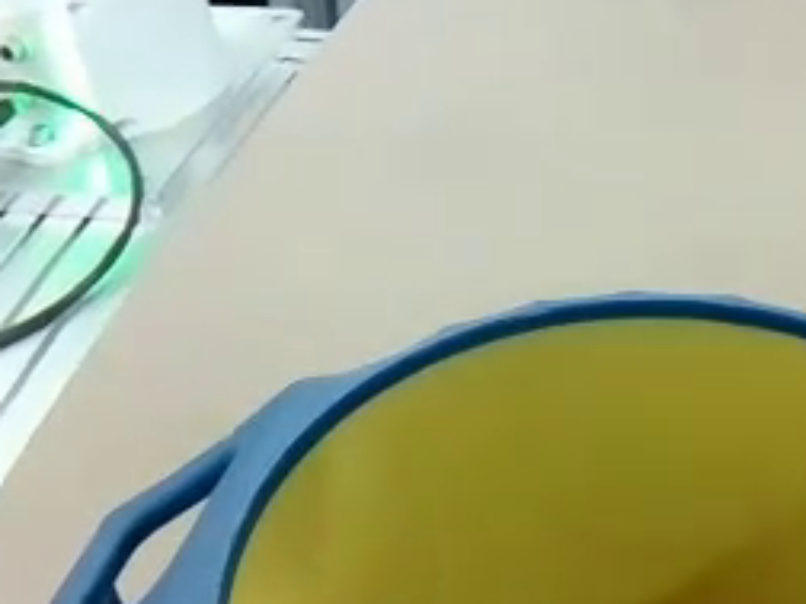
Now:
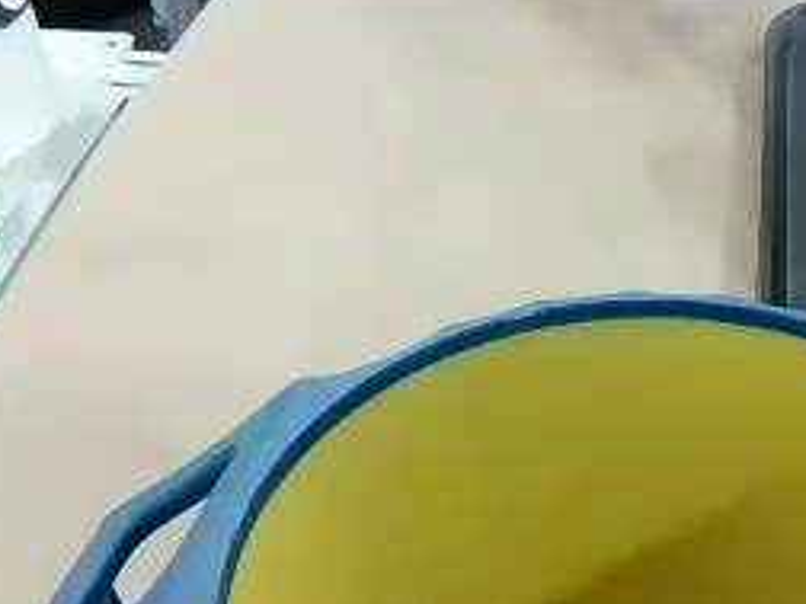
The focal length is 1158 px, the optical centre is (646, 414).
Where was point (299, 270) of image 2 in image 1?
[566, 166]
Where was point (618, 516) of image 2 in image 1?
moved
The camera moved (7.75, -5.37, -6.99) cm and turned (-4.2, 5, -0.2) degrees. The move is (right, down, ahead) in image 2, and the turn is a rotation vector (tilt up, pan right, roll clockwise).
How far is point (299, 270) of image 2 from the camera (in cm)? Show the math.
Match in image 1: (566, 166)
Lens distortion: too large to triangulate
Depth by eye ≈ 43.9 cm
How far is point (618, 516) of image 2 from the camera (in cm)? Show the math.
Match in image 1: it moved, so can't triangulate
Depth by eye ≈ 13.1 cm
